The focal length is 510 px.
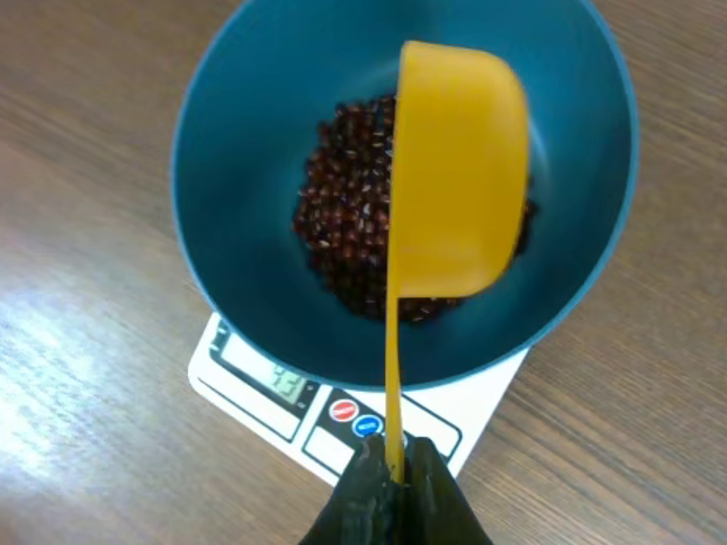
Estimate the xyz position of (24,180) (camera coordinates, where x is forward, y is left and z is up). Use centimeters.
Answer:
(36.1, 22.8, 6.2)

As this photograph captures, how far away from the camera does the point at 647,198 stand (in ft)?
0.807

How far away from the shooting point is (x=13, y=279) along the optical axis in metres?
0.354

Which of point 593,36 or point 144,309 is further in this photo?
point 144,309

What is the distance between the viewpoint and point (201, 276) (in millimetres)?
196

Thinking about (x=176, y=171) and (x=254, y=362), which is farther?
(x=254, y=362)

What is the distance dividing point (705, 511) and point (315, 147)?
25.5 cm

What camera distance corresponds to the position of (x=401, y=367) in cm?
19.5

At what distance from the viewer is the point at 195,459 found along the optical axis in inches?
11.86

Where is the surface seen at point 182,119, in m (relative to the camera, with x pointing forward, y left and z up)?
(0.204, 0.070, 0.060)

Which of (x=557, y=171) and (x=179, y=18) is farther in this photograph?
(x=179, y=18)

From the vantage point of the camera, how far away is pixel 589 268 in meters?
0.159

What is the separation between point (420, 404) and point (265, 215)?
117mm

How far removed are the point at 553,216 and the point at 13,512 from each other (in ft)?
1.203

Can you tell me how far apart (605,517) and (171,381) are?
249mm

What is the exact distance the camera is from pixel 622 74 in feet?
0.519

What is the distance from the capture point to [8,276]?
1.164ft

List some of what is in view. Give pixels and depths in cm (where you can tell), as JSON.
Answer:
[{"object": "blue bowl", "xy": [221, 166], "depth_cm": 22.2}, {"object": "yellow scoop", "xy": [453, 166]}]
